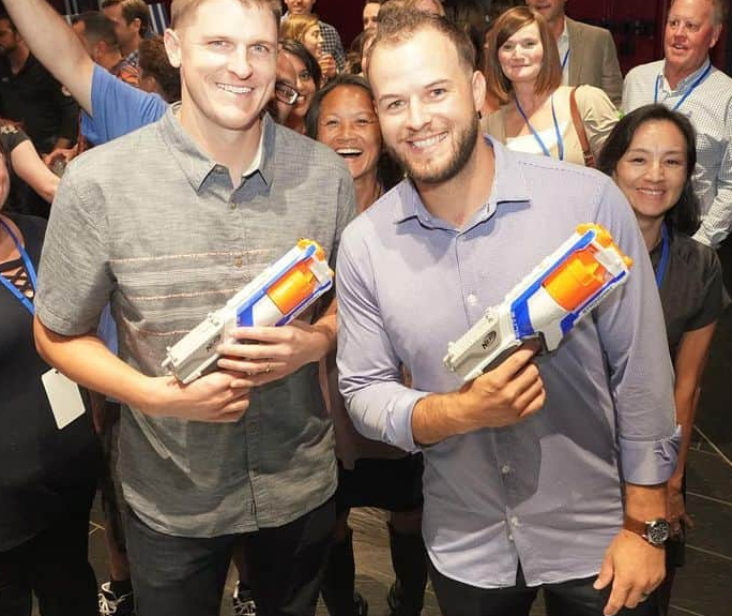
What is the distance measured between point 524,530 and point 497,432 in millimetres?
193

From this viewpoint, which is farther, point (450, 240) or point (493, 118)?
point (493, 118)

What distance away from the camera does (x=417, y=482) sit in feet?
6.97

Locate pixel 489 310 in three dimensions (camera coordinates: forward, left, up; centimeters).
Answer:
(114, -18, 0)

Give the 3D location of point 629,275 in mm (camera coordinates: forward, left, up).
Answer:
(1347, -445, 56)

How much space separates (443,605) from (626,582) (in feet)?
1.24

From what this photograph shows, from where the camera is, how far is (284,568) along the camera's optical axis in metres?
1.67

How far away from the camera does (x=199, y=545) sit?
1563 millimetres

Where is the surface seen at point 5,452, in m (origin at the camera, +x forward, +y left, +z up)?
(1.63, 0.78, -0.31)

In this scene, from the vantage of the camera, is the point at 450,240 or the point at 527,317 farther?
the point at 450,240

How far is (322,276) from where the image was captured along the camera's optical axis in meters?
1.19

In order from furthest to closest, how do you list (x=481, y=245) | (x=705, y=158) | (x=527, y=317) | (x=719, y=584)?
1. (x=705, y=158)
2. (x=719, y=584)
3. (x=481, y=245)
4. (x=527, y=317)

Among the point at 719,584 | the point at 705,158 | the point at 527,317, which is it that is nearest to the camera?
the point at 527,317

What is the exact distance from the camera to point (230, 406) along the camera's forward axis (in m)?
1.34

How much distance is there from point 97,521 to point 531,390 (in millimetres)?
2381

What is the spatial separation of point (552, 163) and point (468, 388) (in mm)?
437

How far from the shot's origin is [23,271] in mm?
1682

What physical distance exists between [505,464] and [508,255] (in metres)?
0.39

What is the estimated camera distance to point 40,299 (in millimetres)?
1456

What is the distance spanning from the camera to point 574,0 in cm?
629

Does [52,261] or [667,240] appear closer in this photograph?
[52,261]

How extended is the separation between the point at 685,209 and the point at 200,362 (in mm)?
1423

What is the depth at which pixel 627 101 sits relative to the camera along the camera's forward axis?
366 cm
